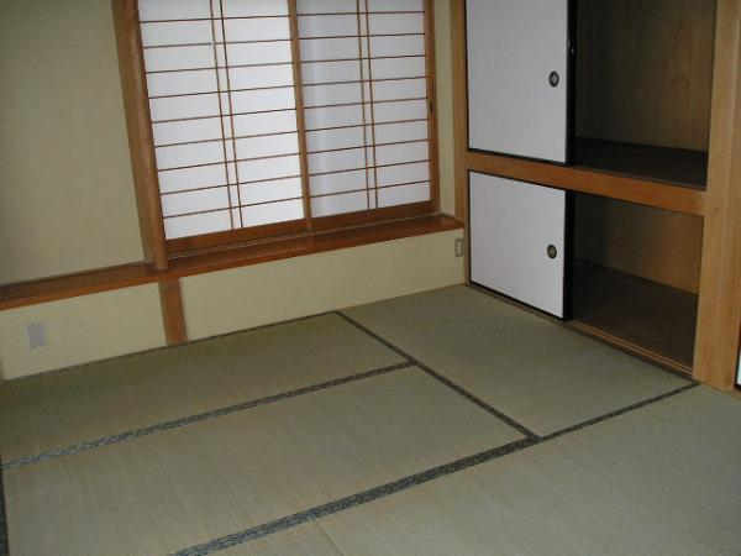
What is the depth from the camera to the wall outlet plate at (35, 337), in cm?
397.9
